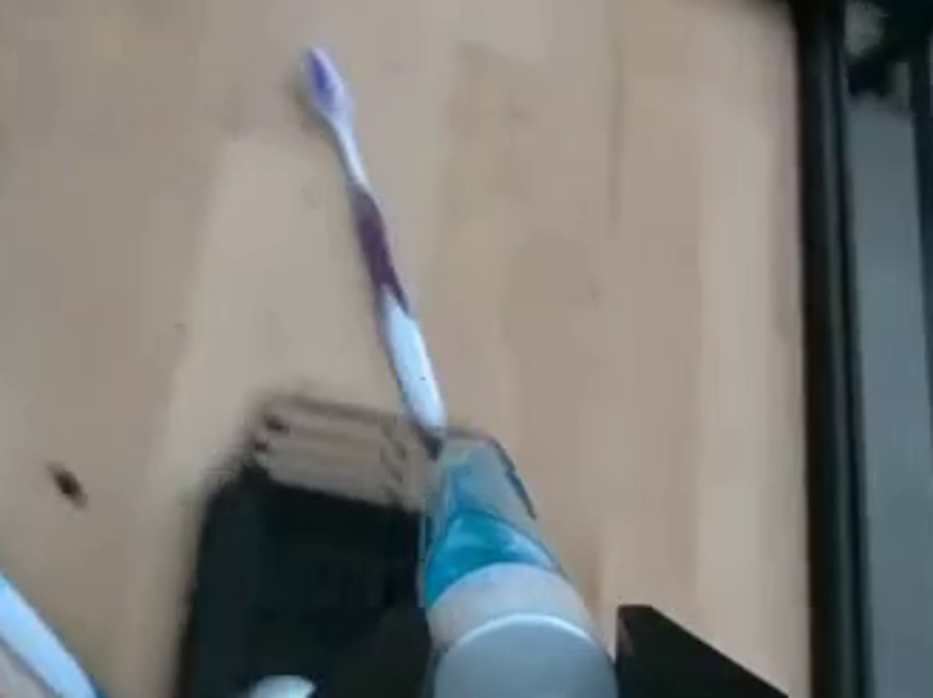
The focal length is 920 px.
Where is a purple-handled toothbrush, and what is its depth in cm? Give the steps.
Location: (327, 89)
Edge pixels: (313, 48), (436, 435)
Span in pixels = sqrt((436 - 313)**2 + (435 - 48)**2) = 406 px
Physical span ~ 17.1 cm
Depth = focal length * physical span / span in pixels = 920 * 17.1 / 406 = 38.7 cm
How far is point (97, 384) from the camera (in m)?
0.326
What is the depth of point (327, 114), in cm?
38.7
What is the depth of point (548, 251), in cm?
42.0
